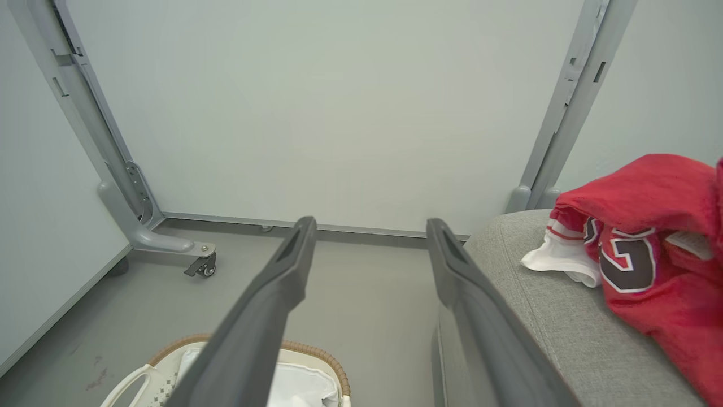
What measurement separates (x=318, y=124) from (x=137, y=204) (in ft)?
1.84

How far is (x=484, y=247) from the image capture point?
0.36 metres

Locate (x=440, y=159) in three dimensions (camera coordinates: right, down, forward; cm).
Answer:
(17.6, -9.5, 60.9)

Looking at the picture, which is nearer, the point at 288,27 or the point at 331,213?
the point at 288,27

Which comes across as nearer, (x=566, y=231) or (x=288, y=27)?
(x=566, y=231)

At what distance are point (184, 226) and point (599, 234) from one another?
983 mm

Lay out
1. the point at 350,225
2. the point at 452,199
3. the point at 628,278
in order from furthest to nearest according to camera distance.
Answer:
the point at 350,225 > the point at 452,199 > the point at 628,278

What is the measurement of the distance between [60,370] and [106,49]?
652 mm

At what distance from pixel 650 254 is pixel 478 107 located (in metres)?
0.40

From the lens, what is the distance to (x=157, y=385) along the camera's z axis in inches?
15.16

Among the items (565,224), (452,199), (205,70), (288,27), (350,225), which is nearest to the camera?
(565,224)

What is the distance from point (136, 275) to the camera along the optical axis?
0.70 metres

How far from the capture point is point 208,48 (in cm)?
52.9

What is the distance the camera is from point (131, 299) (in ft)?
2.10

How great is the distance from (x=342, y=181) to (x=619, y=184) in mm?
516

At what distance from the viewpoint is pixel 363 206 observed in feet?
2.30

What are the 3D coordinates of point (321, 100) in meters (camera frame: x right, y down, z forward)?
(-0.081, -0.208, 0.566)

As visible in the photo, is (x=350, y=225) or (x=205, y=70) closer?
(x=205, y=70)

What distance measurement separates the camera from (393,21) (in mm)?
476

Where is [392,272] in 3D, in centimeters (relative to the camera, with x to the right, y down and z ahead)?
(8.3, 18.0, 70.9)

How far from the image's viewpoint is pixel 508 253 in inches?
12.72

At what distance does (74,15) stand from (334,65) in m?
0.53

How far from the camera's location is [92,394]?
47.2 cm
